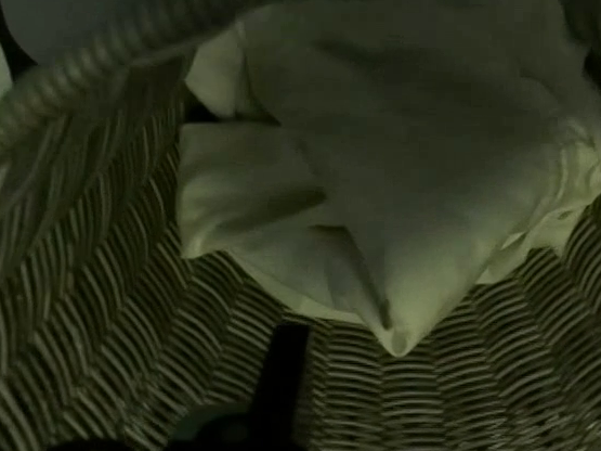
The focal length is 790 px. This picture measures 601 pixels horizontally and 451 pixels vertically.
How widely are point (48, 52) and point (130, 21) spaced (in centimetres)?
29.7

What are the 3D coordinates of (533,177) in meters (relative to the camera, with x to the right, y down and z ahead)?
(0.099, -0.021, 0.332)

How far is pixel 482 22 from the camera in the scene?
1.076 feet

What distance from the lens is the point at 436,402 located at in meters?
0.371

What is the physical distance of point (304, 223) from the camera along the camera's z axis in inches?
13.54

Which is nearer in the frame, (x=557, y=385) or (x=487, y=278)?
(x=557, y=385)

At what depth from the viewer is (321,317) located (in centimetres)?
39.8

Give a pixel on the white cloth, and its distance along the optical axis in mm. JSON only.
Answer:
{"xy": [422, 123], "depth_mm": 324}

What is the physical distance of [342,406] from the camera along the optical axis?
0.377m

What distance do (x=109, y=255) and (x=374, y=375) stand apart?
14.7 centimetres

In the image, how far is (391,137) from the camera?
1.057 feet

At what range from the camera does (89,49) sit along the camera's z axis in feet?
0.467

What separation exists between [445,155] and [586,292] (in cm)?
10.2

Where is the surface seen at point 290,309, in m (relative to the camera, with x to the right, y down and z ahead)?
(-0.004, 0.042, 0.398)

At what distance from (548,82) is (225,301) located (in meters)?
0.179

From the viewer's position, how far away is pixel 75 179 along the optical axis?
0.253m

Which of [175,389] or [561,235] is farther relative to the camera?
[561,235]

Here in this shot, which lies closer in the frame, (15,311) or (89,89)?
(89,89)
